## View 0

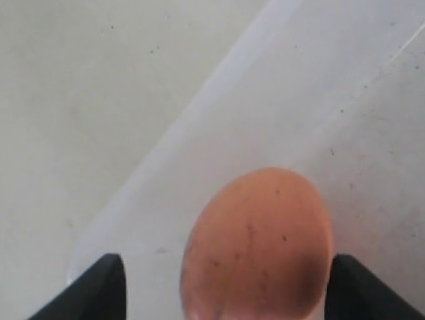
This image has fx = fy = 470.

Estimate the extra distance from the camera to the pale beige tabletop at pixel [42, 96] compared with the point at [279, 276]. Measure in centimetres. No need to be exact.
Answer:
~15 cm
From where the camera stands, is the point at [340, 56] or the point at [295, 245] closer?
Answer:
the point at [295, 245]
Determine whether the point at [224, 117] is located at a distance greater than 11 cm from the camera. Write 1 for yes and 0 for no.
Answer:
1
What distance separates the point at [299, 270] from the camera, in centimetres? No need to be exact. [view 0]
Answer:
~12 cm
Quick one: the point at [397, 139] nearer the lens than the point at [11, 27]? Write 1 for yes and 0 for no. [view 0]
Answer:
1
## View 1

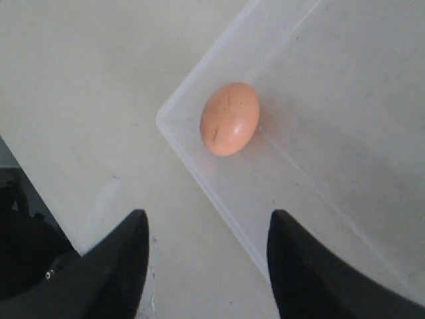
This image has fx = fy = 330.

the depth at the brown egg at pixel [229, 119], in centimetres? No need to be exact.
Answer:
~23 cm
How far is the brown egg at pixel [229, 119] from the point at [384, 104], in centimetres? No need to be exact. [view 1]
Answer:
~10 cm
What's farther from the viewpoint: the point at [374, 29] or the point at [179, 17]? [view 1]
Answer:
the point at [179, 17]
